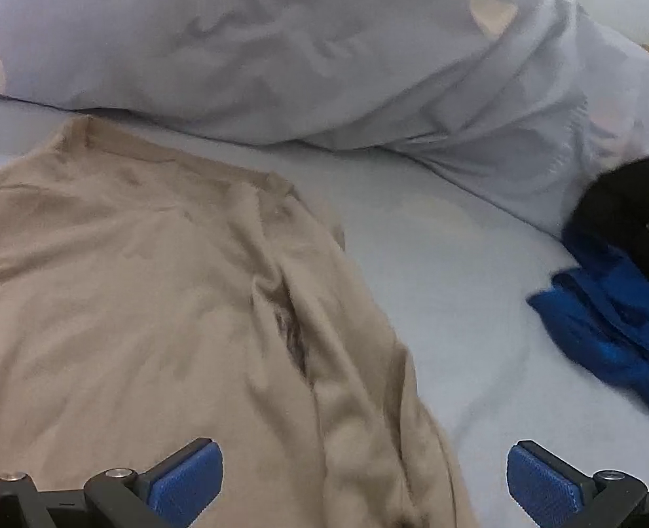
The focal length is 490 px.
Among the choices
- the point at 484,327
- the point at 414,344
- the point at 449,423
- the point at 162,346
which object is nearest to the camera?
the point at 162,346

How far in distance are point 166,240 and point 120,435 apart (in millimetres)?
143

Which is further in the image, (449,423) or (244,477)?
(449,423)

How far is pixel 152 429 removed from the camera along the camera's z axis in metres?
0.21

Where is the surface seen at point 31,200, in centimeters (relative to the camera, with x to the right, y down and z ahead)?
(-19.4, -4.8, 28.0)

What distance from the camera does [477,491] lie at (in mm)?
257

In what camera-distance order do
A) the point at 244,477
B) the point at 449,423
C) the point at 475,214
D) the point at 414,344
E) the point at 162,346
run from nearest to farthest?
the point at 244,477, the point at 162,346, the point at 449,423, the point at 414,344, the point at 475,214

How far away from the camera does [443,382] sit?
320 millimetres

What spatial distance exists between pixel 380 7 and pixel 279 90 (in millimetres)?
145

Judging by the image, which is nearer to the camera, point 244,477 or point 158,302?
point 244,477

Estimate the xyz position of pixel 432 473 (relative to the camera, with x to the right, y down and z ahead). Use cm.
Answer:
(5.8, 11.3, 24.2)

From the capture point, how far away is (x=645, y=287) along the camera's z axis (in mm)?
527

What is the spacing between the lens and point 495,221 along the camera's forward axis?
56.6 centimetres

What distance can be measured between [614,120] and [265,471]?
2.096 ft

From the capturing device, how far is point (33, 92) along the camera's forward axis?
1.228ft

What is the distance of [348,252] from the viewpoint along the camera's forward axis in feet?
1.31

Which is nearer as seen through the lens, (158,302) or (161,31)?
(158,302)

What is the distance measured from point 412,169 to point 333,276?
11.51 inches

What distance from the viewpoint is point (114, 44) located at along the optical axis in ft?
1.21

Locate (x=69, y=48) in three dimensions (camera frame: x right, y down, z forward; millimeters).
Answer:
(-227, -196, 359)

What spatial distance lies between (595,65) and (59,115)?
66.1 cm

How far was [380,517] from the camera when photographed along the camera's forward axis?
0.21 m

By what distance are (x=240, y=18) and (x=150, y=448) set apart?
367 millimetres
